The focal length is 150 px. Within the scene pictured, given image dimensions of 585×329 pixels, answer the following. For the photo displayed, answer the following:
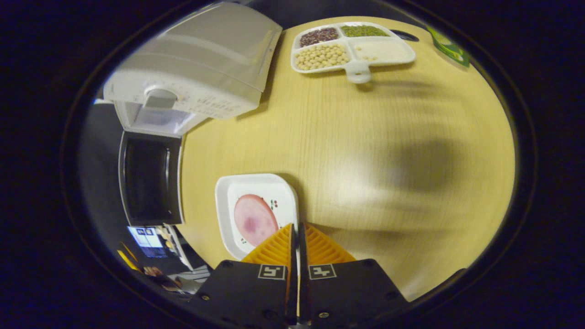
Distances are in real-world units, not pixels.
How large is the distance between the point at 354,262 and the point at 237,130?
230mm

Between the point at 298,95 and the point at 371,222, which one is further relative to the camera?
the point at 298,95

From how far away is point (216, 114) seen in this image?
17.2 cm

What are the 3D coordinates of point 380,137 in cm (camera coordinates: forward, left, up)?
(10.9, -7.5, 2.9)

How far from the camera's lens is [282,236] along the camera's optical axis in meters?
0.12

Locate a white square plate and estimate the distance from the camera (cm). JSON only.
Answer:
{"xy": [242, 187], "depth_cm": 18.8}

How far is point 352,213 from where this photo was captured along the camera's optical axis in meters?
0.12

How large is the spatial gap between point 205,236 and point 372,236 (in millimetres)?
371

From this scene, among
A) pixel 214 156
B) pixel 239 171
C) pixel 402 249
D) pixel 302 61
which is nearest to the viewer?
pixel 402 249

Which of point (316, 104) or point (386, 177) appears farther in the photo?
point (316, 104)

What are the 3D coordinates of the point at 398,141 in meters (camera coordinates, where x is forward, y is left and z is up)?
(0.101, -0.089, 0.025)

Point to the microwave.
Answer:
(196,68)

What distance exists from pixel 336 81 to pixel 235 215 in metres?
0.24

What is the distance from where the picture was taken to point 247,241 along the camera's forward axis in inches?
7.00

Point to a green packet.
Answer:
(448, 48)

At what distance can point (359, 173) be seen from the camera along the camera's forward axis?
118mm

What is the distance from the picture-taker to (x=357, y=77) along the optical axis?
97 mm

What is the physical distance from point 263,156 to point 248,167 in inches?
1.29

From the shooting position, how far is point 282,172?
6.33 inches

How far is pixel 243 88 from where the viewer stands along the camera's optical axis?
0.456 feet
